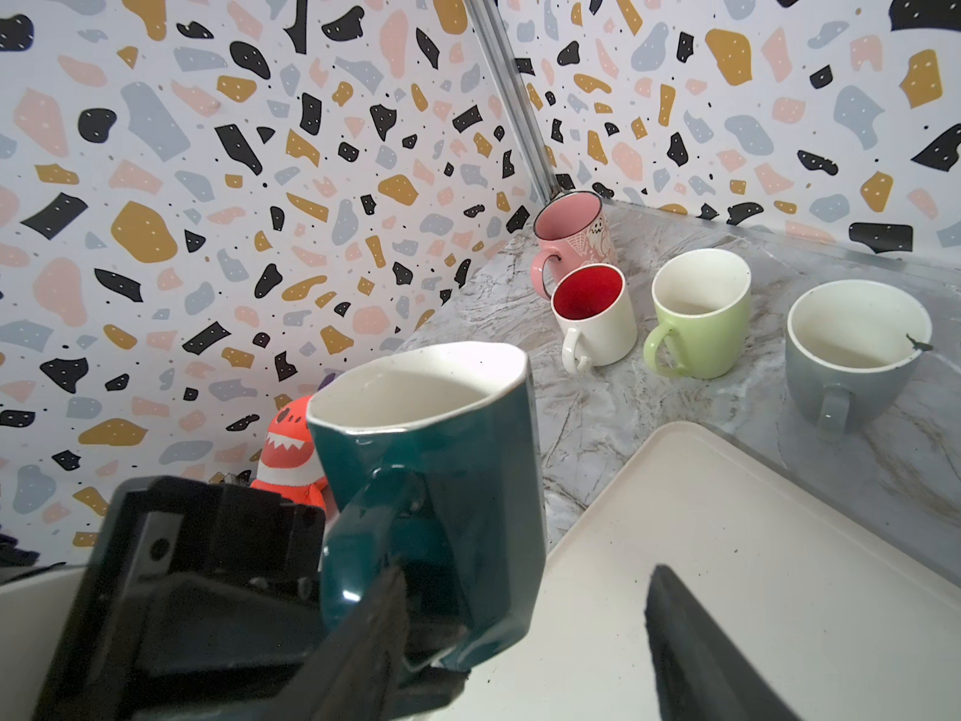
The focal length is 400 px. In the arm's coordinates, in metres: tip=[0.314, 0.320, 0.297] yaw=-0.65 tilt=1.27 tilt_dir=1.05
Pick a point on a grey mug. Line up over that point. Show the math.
Grey mug: pixel (856, 331)
Going straight down, the gripper lands at: (674, 720)
Gap right in the image ≈ 0.198 m
Gap up in the image ≈ 0.208 m
Image right, in the arm's axes = (cos(yaw), sin(yaw)) = (cos(-0.65), sin(-0.65)) = (0.796, -0.605)
Image up, in the arm's axes = (-sin(yaw), cos(yaw)) = (0.605, 0.796)
Move = gap right × image right + gap up × image up = 0.198 × (0.796, -0.605) + 0.208 × (0.605, 0.796) = (0.283, 0.046) m
Goal = tip + move = (0.314, 0.320) + (0.283, 0.046) = (0.597, 0.366) m
Length of the move = √(0.283² + 0.046²) = 0.287 m
Lined up already (within 0.02 m)? 0.287 ≥ 0.02, so no
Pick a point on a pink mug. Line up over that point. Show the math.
Pink mug: pixel (580, 238)
Going straight down, the gripper lands at: (674, 720)
Gap right in the image ≈ 0.003 m
Gap up in the image ≈ 0.381 m
Image right, in the arm's axes = (cos(yaw), sin(yaw)) = (cos(-0.65), sin(-0.65)) = (0.796, -0.605)
Image up, in the arm's axes = (-sin(yaw), cos(yaw)) = (0.605, 0.796)
Move = gap right × image right + gap up × image up = 0.003 × (0.796, -0.605) + 0.381 × (0.605, 0.796) = (0.233, 0.301) m
Goal = tip + move = (0.314, 0.320) + (0.233, 0.301) = (0.547, 0.621) m
Length of the move = √(0.233² + 0.301²) = 0.381 m
Lined up already (within 0.02 m)? 0.381 ≥ 0.02, so no
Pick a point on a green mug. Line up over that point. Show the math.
Green mug: pixel (700, 289)
Going straight down, the gripper lands at: (674, 720)
Gap right in the image ≈ 0.106 m
Gap up in the image ≈ 0.295 m
Image right, in the arm's axes = (cos(yaw), sin(yaw)) = (cos(-0.65), sin(-0.65)) = (0.796, -0.605)
Image up, in the arm's axes = (-sin(yaw), cos(yaw)) = (0.605, 0.796)
Move = gap right × image right + gap up × image up = 0.106 × (0.796, -0.605) + 0.295 × (0.605, 0.796) = (0.263, 0.171) m
Goal = tip + move = (0.314, 0.320) + (0.263, 0.171) = (0.577, 0.491) m
Length of the move = √(0.263² + 0.171²) = 0.314 m
Lined up already (within 0.02 m)? 0.314 ≥ 0.02, so no
